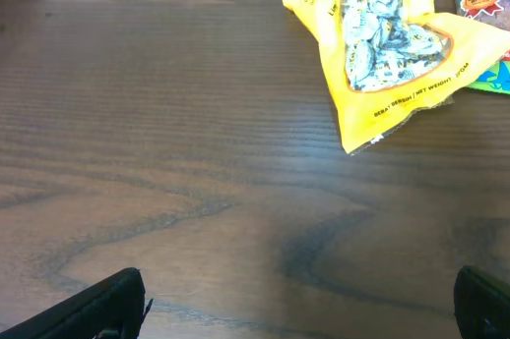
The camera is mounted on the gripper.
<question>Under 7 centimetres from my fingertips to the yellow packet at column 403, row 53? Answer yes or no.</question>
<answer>No.</answer>
